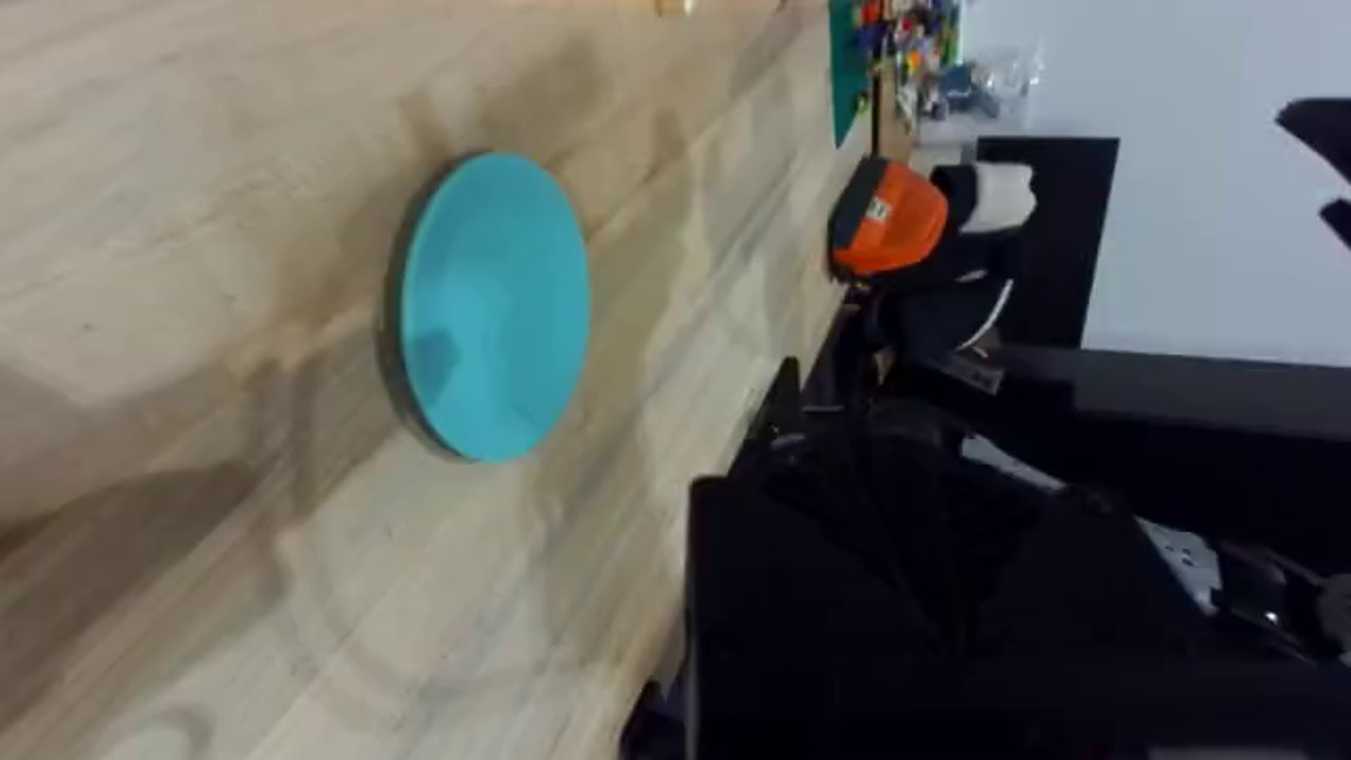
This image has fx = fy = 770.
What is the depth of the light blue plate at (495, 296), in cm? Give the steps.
True span ~ 11.1 cm
Edge pixels: (486, 458), (501, 155)
Apparent span = sqrt((501 - 486)**2 + (458 - 155)**2) = 303 px
Distance = focal length * true span / apparent span = 770 * 11.1 / 303 = 28.2 cm
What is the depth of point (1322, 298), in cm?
211.3
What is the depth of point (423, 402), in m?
0.254
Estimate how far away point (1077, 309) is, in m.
2.290
